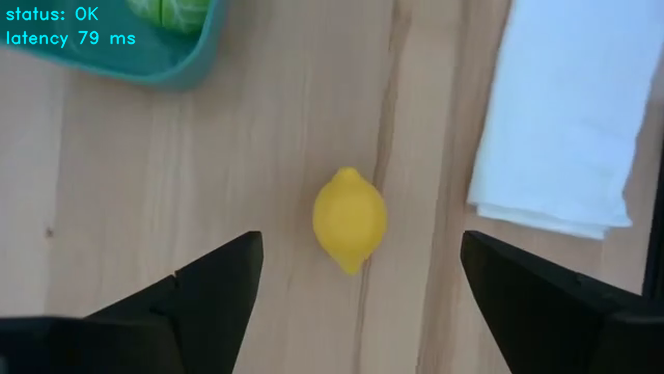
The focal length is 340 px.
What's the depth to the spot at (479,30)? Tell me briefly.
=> I'd say 22.9 cm.
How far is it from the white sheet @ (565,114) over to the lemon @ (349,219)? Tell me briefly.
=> Estimated: 17.8 cm.
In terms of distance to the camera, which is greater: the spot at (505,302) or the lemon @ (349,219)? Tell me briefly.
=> The lemon @ (349,219) sits farther back.
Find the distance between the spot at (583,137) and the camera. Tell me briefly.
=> Roughly 23.7 cm.
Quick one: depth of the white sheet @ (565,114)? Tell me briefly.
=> The depth is 23.5 cm.
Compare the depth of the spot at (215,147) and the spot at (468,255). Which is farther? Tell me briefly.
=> The spot at (215,147), by depth.
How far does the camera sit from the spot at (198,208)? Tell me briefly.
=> Its depth is about 20.5 cm.
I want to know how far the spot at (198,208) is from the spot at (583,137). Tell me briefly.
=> About 26.7 cm, straight-line.
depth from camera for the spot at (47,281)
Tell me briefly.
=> Approximately 19.2 cm.
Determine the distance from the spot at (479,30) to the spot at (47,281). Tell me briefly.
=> Best guess: 31.4 cm.
